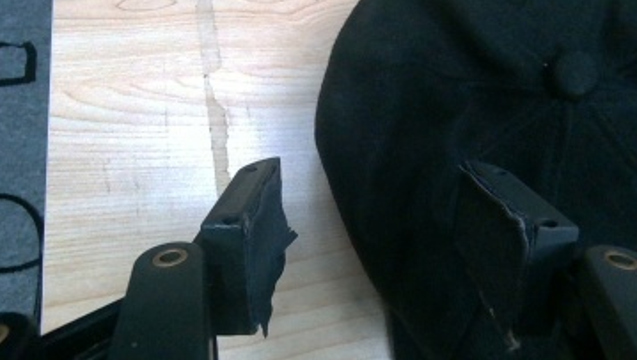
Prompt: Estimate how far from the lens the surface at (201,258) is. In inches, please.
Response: 2.8 inches

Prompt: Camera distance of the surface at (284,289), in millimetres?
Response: 175 millimetres

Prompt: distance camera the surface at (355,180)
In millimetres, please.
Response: 164 millimetres

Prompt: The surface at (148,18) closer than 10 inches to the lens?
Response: yes

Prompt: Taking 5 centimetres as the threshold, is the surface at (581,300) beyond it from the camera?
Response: yes

